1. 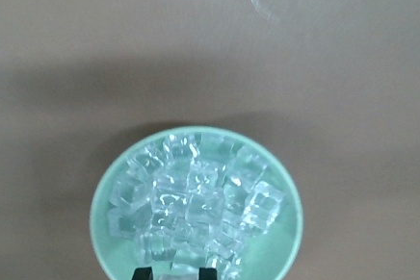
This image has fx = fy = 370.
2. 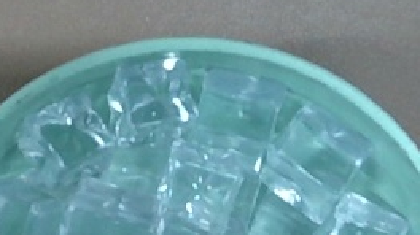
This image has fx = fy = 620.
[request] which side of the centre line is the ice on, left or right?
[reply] right
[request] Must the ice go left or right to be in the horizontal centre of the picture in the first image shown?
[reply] right
